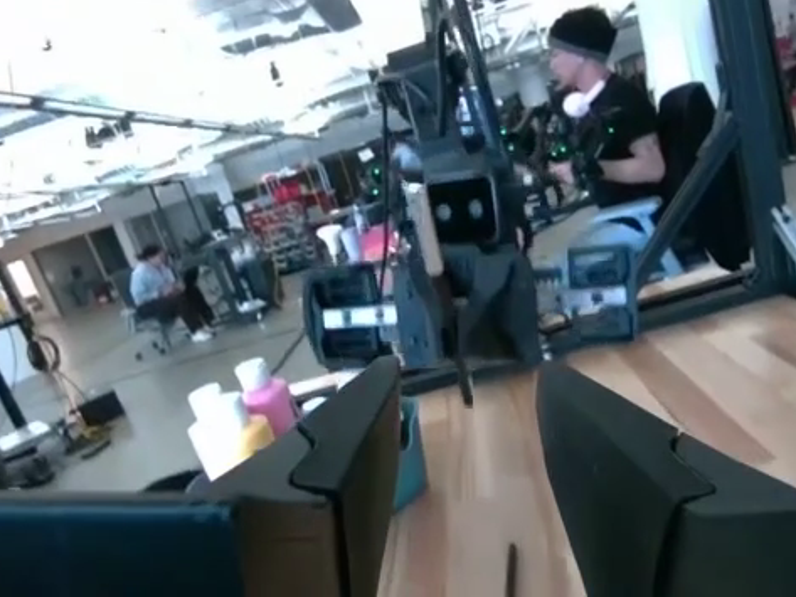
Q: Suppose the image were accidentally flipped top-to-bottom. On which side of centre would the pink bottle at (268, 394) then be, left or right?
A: left
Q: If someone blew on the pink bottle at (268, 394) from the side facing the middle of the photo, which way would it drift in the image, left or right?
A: left
